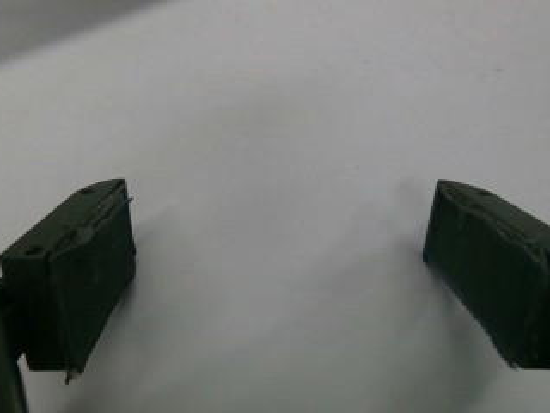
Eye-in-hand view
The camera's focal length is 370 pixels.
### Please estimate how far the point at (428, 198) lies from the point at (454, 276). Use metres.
approx. 0.036 m

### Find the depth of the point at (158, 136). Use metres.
approx. 0.121 m

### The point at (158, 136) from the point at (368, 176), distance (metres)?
approx. 0.069 m

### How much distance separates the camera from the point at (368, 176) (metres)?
approx. 0.120 m

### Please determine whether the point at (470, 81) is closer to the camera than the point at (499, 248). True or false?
false

